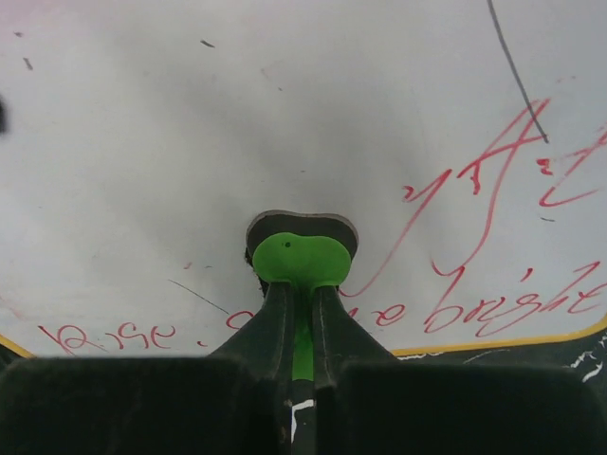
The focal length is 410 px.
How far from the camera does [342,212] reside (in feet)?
0.46

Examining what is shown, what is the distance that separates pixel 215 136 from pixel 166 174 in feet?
0.07

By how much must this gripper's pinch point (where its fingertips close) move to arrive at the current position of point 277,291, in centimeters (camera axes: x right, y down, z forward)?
(-0.3, 0.0, -2.8)

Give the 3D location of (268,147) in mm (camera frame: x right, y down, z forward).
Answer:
(-10, -24, 123)

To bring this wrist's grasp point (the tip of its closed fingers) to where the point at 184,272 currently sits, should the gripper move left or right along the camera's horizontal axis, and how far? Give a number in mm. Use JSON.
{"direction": "left", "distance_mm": 41}

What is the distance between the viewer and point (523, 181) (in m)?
0.13

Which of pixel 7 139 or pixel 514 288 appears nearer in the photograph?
pixel 7 139

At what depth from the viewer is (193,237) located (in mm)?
148

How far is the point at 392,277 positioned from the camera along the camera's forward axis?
16.1 cm

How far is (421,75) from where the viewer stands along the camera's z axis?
108mm

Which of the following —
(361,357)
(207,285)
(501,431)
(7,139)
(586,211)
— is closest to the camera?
(501,431)

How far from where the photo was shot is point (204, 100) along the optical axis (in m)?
0.11

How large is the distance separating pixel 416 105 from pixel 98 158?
0.10 meters

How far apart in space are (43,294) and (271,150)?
11.1 centimetres

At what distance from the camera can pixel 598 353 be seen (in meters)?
0.20

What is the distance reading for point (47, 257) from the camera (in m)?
0.15

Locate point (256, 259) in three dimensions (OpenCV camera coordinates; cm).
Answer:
(-1.5, 1.0, 13.4)

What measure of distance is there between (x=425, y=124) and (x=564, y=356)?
165 mm

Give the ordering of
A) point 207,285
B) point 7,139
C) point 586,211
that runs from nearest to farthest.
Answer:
point 7,139 → point 586,211 → point 207,285

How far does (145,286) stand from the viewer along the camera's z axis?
0.17 m

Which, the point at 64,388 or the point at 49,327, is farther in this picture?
the point at 49,327

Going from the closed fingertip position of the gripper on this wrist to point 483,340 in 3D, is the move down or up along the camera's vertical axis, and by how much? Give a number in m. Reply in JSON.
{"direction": "down", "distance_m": 0.036}

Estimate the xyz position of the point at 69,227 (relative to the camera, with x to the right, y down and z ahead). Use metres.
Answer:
(-0.078, 0.000, 0.139)

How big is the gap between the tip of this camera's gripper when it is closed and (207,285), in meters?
0.04

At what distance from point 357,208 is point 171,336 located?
109 mm

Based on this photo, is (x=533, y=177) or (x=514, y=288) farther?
(x=514, y=288)

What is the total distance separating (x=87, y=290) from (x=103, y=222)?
0.118 feet
